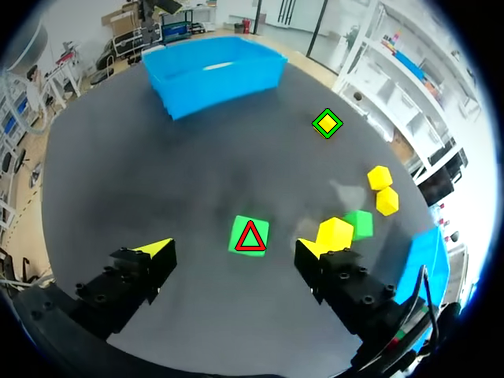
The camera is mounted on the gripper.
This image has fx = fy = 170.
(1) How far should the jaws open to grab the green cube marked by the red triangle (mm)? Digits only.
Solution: 30
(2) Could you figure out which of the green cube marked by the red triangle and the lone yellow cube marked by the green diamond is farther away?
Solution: lone yellow cube
